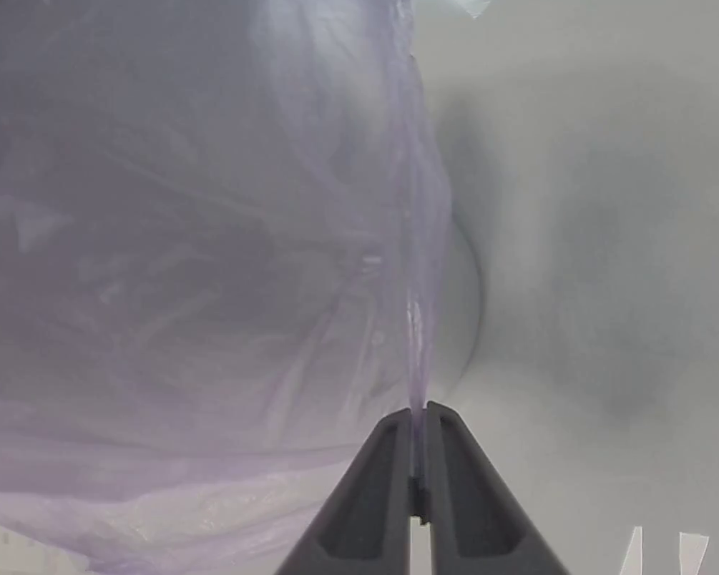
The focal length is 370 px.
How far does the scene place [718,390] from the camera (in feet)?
0.410

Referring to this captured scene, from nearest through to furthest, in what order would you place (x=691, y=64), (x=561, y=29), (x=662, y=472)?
(x=662, y=472) → (x=691, y=64) → (x=561, y=29)

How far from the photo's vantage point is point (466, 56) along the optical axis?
28.8 cm

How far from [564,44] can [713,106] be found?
5.20 inches

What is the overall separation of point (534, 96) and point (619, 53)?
0.078 meters

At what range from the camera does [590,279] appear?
0.183 m

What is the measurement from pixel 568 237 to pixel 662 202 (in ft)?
0.202

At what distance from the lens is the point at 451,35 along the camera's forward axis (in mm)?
308

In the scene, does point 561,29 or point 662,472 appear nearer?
point 662,472

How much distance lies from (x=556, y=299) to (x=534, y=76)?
0.603 feet

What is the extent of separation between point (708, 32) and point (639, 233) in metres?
0.180

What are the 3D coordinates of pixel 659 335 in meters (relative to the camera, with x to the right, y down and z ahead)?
(0.149, 0.030, 0.151)

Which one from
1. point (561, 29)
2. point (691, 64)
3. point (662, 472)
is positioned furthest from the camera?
point (561, 29)

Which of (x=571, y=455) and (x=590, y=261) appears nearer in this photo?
(x=571, y=455)

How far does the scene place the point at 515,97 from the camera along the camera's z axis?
9.76 inches

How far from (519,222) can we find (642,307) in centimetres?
9.3

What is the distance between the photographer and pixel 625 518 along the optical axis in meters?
0.136

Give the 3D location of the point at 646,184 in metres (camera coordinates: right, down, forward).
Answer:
(0.171, -0.057, 0.174)

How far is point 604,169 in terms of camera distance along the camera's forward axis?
0.193 m

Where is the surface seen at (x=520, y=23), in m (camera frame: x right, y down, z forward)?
(0.141, -0.237, 0.261)

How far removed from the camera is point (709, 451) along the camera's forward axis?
0.395 ft

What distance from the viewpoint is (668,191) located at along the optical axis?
164 millimetres

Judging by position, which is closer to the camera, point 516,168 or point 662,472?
point 662,472
